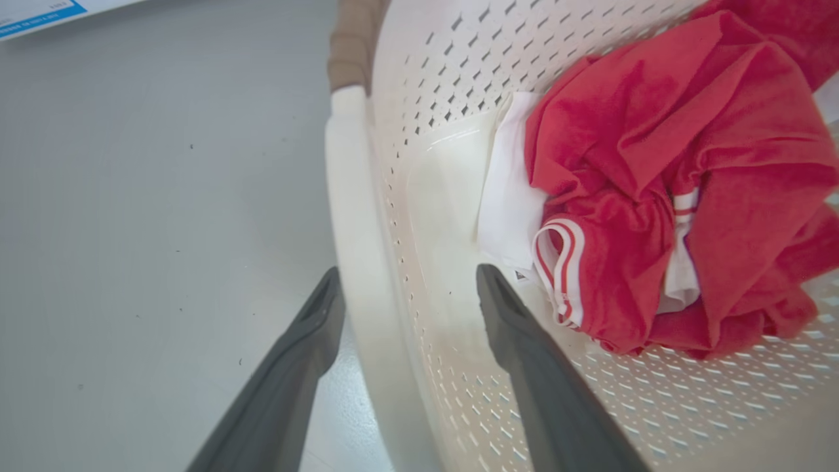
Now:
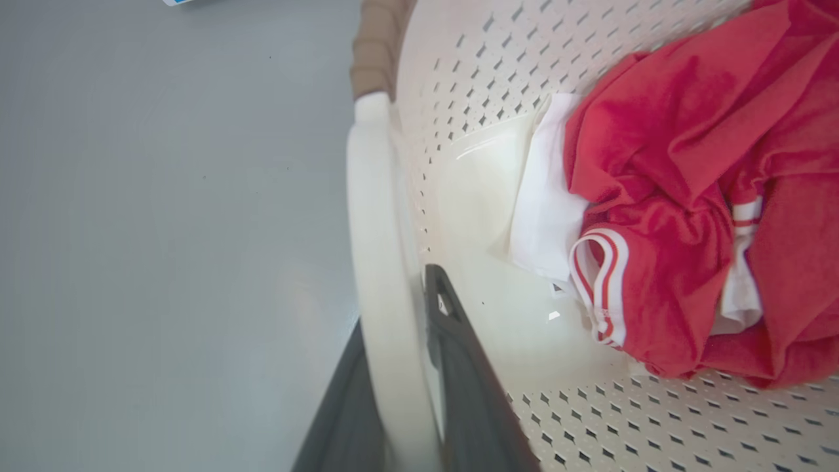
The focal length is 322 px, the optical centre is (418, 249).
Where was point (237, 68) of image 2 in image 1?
[196, 188]
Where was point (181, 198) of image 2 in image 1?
[110, 429]
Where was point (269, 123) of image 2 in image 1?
[261, 290]
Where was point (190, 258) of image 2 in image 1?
out of view
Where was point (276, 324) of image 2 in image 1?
out of view
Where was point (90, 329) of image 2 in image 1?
out of view
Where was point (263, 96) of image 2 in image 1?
[247, 239]
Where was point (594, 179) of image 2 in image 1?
moved
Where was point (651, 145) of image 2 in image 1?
moved
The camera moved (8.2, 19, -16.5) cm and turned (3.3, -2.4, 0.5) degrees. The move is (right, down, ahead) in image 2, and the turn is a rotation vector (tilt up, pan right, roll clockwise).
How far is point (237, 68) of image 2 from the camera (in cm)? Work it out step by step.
Same point in image 1: (196, 188)
Lens distortion: small
Without the rotation = (196, 188) rotated by (-3.3, 2.4, -0.5) degrees = (217, 210)
Parallax in y = 210 - 68 = 142 px
Pixels from centre = 210 - 249 = -39 px
Depth = (focal length · move down - pixels from centre · move ahead) / parallax = (322 · 19 - (-39) · (-16.5)) / 142 = (6118 - 643.5) / 142 = 5474.5 / 142 = 38.6 cm
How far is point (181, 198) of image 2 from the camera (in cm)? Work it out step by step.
Same point in image 1: (110, 429)
Lens distortion: too large to triangulate
Depth ≈ 36.5 cm
